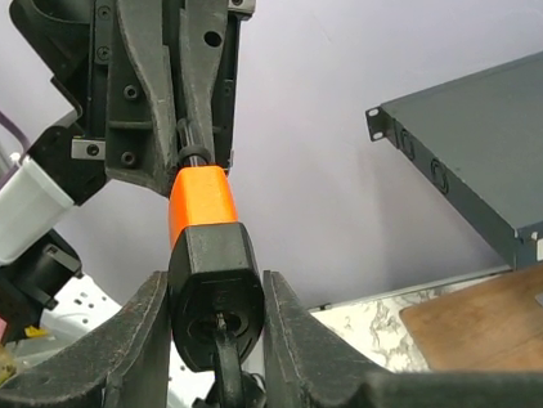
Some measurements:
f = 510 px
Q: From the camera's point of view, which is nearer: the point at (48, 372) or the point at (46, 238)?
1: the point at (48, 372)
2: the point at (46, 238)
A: 1
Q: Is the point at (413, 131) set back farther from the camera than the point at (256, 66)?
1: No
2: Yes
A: 1
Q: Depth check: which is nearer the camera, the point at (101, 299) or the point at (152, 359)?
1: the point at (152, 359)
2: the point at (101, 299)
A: 1
